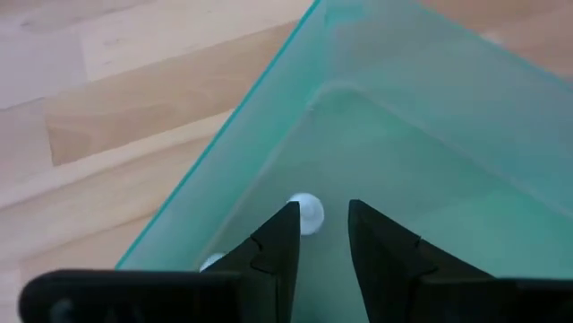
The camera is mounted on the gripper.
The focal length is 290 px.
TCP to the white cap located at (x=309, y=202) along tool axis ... 4.8 cm
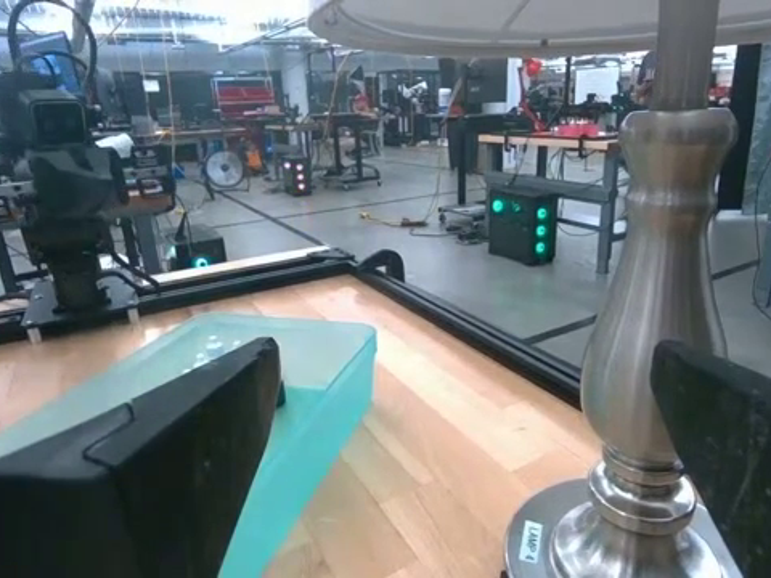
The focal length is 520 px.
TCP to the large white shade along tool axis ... 17.0 cm
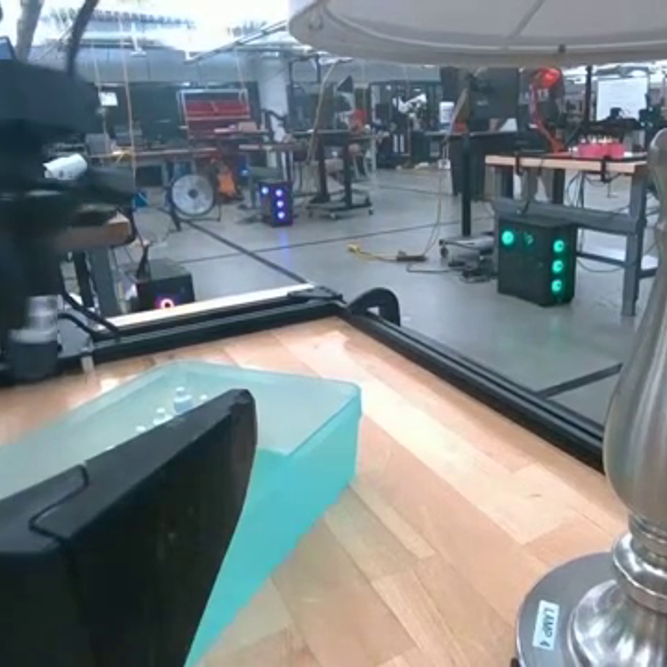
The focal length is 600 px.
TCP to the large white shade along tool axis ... 17.0 cm
